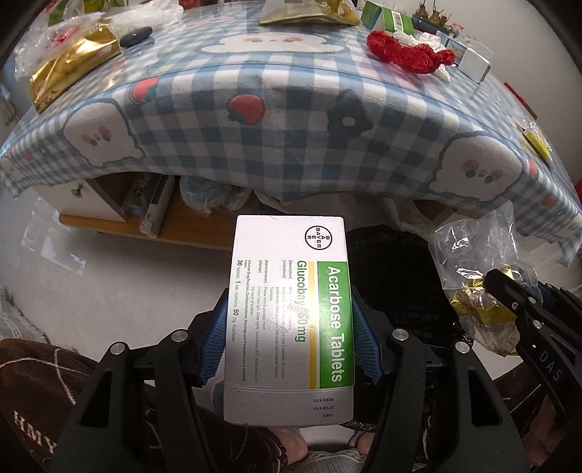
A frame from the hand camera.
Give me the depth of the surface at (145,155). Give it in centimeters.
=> approx. 15.9 centimeters
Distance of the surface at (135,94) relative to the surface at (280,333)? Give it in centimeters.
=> approx. 17.7 centimeters
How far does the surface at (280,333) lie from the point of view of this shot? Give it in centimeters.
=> approx. 9.6 centimeters
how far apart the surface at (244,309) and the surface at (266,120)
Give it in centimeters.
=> approx. 11.0 centimeters
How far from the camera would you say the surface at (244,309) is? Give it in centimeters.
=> approx. 10.1 centimeters
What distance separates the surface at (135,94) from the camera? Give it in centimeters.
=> approx. 10.4 centimeters
